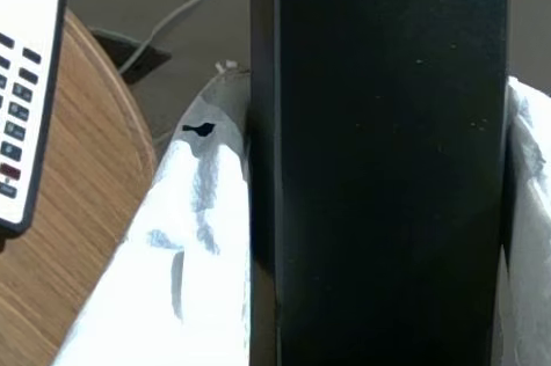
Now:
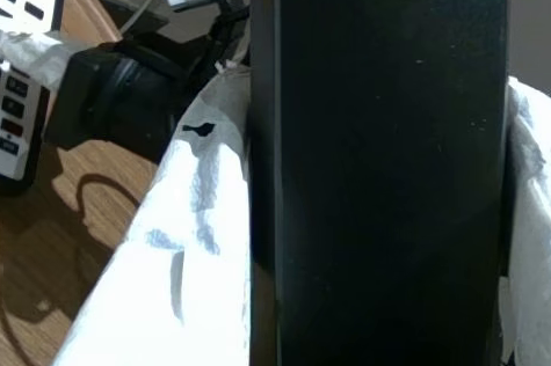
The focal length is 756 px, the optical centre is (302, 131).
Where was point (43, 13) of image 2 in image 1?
[41, 57]
